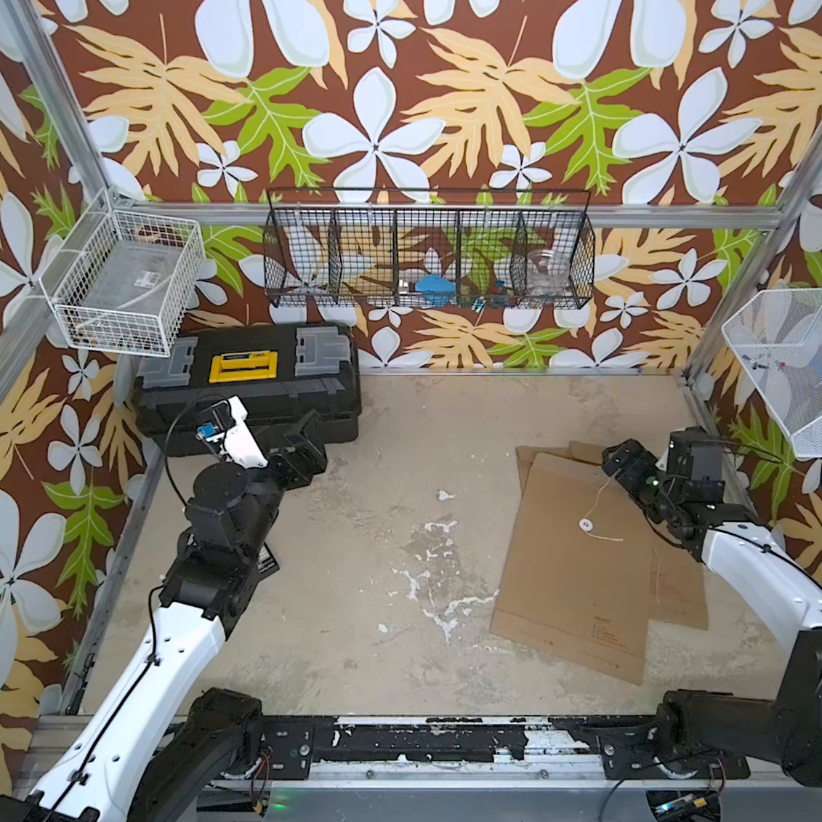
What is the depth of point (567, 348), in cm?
122.3
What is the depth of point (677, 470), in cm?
70.0
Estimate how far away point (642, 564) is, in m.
0.928
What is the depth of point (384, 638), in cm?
86.0
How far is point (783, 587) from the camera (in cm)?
50.6
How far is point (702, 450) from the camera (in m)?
0.669
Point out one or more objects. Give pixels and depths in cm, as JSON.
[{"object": "white mesh basket", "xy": [804, 349], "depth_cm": 90.5}]
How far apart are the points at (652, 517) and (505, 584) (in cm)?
26.6
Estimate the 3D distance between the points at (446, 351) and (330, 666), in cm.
70.7
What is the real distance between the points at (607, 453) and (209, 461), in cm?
75.5
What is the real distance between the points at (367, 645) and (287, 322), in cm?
68.9
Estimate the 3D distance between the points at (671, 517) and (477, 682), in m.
0.395
